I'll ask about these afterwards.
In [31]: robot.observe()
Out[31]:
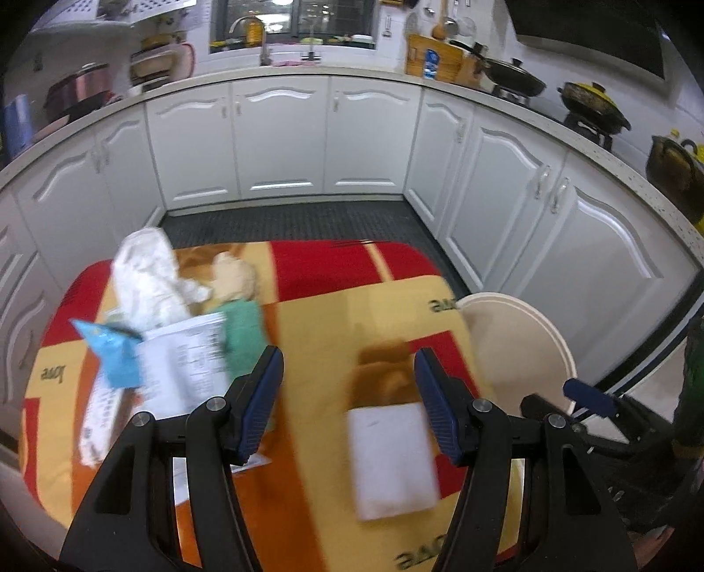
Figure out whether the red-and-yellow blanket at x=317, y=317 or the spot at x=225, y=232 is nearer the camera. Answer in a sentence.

Of the spot at x=225, y=232 and the red-and-yellow blanket at x=317, y=317, nearest the camera position is the red-and-yellow blanket at x=317, y=317.

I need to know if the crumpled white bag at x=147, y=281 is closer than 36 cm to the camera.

yes

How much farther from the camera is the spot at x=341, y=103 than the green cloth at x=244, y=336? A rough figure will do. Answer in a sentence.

The extra depth of the spot at x=341, y=103 over the green cloth at x=244, y=336 is 86 cm.

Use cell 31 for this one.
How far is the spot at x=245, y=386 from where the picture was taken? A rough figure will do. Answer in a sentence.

Seen from the camera, the spot at x=245, y=386 lies at a depth of 9 cm.

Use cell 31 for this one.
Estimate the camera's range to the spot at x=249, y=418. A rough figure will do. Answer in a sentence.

From the look of it, the spot at x=249, y=418 is 7 cm from the camera.

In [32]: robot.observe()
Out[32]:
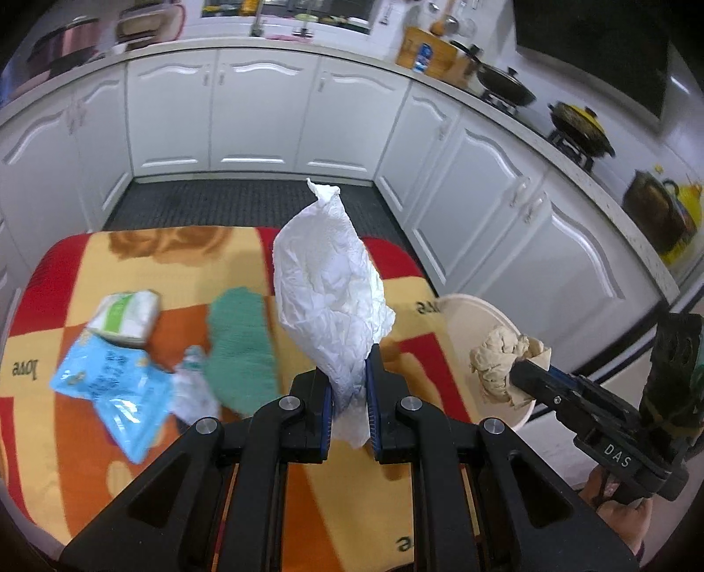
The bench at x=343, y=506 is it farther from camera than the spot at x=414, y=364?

no

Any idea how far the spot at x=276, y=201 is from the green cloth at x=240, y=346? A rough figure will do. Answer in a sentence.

The spot at x=276, y=201 and the green cloth at x=240, y=346 sit about 118 cm from each other.

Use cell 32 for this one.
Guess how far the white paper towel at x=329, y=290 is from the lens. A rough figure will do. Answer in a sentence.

From where the picture was taken, the white paper towel at x=329, y=290 is about 10 cm away.

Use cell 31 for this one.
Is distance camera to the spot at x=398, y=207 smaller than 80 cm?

no

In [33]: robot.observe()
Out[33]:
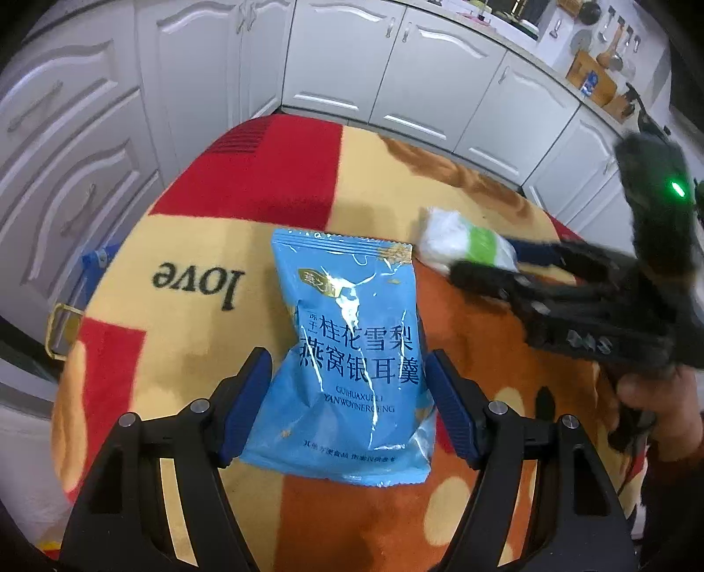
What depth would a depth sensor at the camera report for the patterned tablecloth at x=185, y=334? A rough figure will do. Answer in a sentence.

The distance from the camera to the patterned tablecloth at x=185, y=334 is 12 cm.

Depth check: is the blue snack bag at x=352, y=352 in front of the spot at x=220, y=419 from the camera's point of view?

no

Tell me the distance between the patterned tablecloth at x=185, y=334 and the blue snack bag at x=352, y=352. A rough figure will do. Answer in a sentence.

As the crow flies, the patterned tablecloth at x=185, y=334 to the blue snack bag at x=352, y=352 is 9 cm.

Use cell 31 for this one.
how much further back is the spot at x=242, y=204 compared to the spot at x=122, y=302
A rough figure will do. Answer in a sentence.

The range offset of the spot at x=242, y=204 beyond the spot at x=122, y=302 is 117 cm.

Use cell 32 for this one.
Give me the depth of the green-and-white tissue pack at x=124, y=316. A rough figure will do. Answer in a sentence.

From where the picture was taken, the green-and-white tissue pack at x=124, y=316 is about 19 cm away.

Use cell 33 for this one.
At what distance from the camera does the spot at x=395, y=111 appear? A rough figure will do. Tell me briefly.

The scene depth at the spot at x=395, y=111 is 109 cm.

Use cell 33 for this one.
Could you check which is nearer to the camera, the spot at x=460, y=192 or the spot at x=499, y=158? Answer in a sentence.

Of the spot at x=499, y=158 and the spot at x=460, y=192, the one nearer the lens is the spot at x=460, y=192.

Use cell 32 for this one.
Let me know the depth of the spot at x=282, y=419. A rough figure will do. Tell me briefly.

The spot at x=282, y=419 sits 7 cm from the camera.

